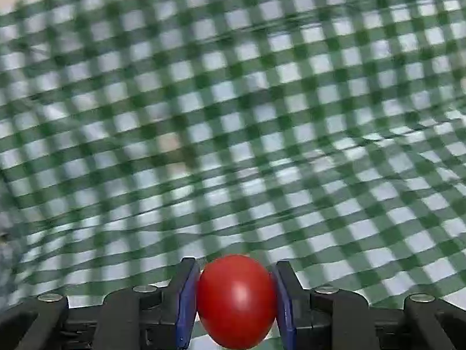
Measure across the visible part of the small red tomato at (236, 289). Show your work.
Actual size ≈ 3.0 cm
Opposite edges: (236, 254), (236, 349)
Size in the image = 349 − 254 = 95 px
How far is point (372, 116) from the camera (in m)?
0.80
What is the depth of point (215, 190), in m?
0.75
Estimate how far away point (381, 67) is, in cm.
76.7
